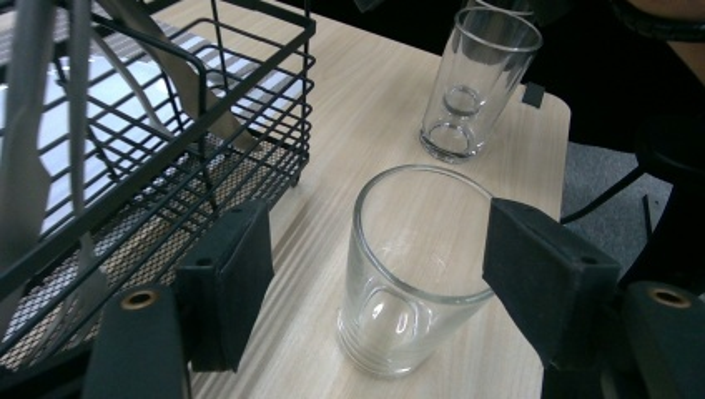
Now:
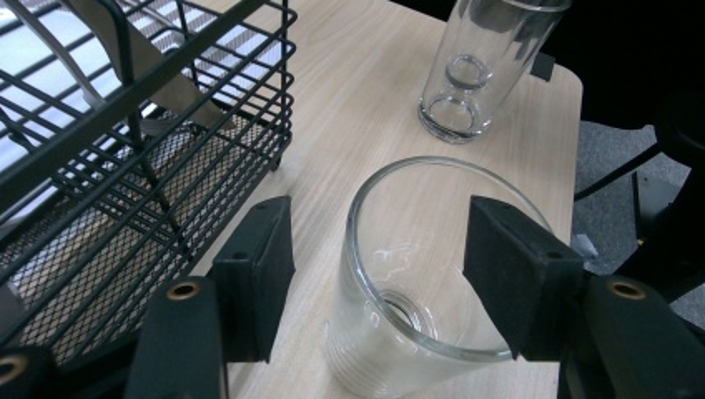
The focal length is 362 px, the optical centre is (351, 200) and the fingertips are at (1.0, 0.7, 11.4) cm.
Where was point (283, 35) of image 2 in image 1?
[304, 75]
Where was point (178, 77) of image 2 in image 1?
[227, 112]
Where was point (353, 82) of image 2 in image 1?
[362, 111]
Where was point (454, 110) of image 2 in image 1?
[452, 134]
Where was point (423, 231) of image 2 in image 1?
[423, 235]
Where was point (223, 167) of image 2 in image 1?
[253, 182]
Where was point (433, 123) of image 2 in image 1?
[433, 147]
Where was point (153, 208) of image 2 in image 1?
[205, 209]
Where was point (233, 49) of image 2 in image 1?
[267, 87]
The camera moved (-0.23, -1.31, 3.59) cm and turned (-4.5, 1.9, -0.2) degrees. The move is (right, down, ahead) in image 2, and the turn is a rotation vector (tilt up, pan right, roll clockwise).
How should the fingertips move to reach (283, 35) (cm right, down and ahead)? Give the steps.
Match in image 1: (304, 75)
Lens distortion: small
Corrected for the turn = (304, 75) rotated by (4.5, -1.9, 0.2) degrees = (291, 41)
Parallax in x = 291 − 283 = 8 px, too small to triangulate
Depth by eye ≈ 17.1 cm
Right of the camera = (x − centre x) × depth ÷ focal length = (283 − 351) × 17.1 ÷ 362 = -3.2 cm
Down from the camera = (y − centre y) × depth ÷ focal length = (35 − 200) × 17.1 ÷ 362 = -7.8 cm
Offset = (right, down, depth) − fingertips = (-3.2, -7.8, 17.1) − (1.0, 0.7, 11.4) = (-4.2, -8.5, 5.7) cm
Between the fingers? no
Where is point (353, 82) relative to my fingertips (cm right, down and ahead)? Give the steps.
Match in image 1: (362, 111)
Lens distortion: small
Corrected for the turn = (362, 111) rotated by (4.5, -1.9, 0.2) degrees = (350, 80)
Parallax in x = 350 − 353 = -3 px, too small to triangulate
Depth by eye ≈ 31.0 cm
Right of the camera = (x − centre x) × depth ÷ focal length = (353 − 351) × 31.0 ÷ 362 = 0.2 cm
Down from the camera = (y − centre y) × depth ÷ focal length = (82 − 200) × 31.0 ÷ 362 = -10.1 cm
Offset = (right, down, depth) − fingertips = (0.2, -10.1, 31.0) − (1.0, 0.7, 11.4) = (-0.8, -10.8, 19.6) cm
Between the fingers? no
